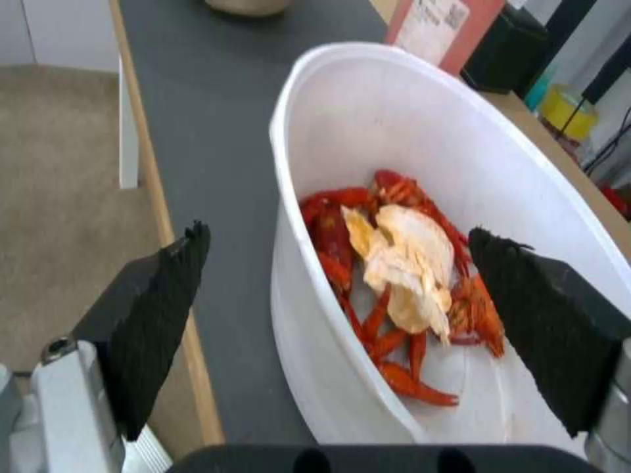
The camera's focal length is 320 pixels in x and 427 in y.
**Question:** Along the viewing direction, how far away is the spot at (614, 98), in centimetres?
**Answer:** Its depth is about 122.1 cm.

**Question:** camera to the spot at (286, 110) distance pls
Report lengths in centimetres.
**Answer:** Roughly 15.6 cm from the viewpoint.

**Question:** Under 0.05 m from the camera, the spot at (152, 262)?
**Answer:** nope

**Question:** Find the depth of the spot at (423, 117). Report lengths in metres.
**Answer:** Roughly 0.251 m from the viewpoint.

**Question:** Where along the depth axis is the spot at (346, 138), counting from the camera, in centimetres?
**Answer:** Around 24.3 cm.

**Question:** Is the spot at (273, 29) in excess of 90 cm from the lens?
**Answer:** nope

